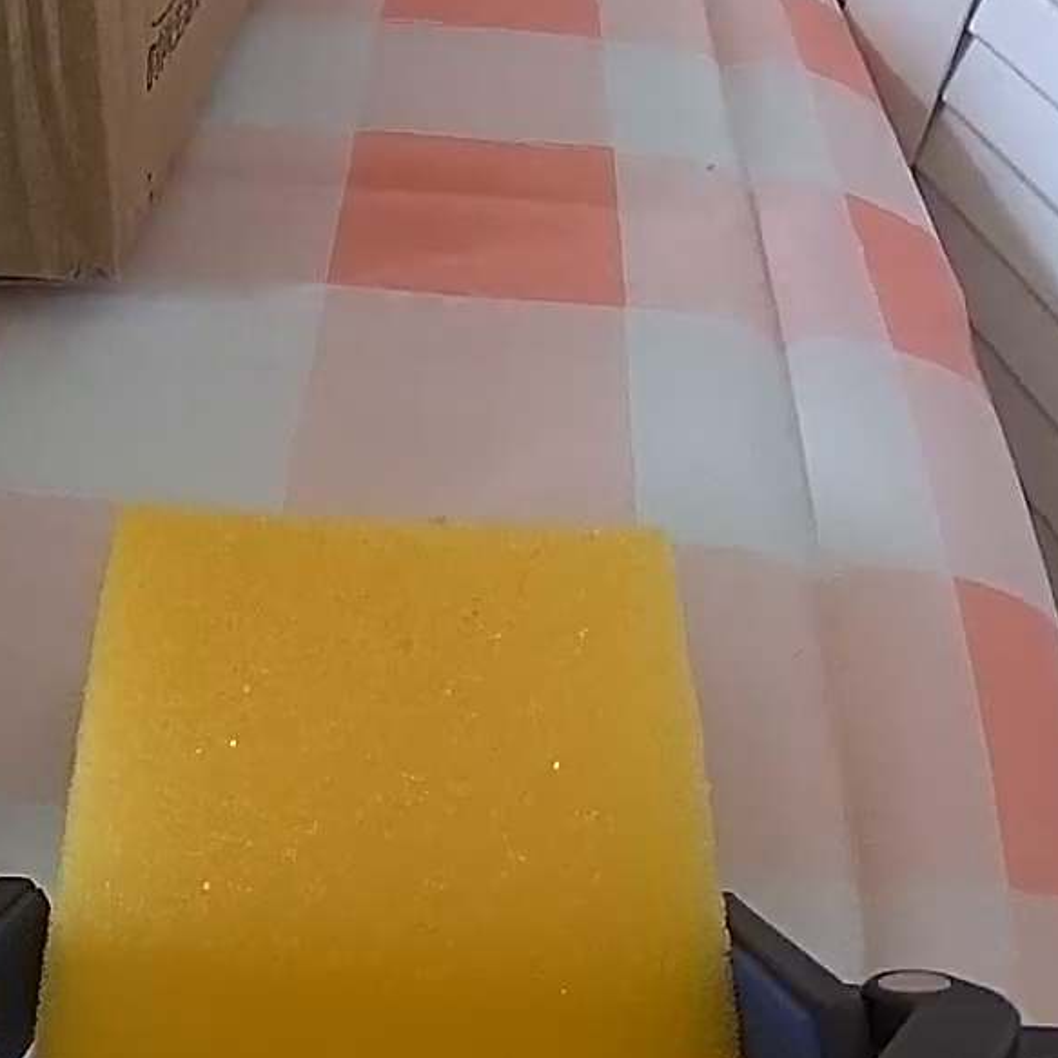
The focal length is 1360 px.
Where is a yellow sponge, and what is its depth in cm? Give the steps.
Pixel: (396, 806)
Endpoints: (54, 909), (726, 937)
Apparent size = sqrt((726 - 54)^2 + (937 - 909)^2) = 673 px
Actual size ≈ 6.5 cm
Distance = focal length * actual size / apparent size = 1360 * 6.5 / 673 = 13.1 cm
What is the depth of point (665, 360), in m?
0.232
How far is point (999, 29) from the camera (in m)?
0.313
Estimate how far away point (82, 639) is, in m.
0.190
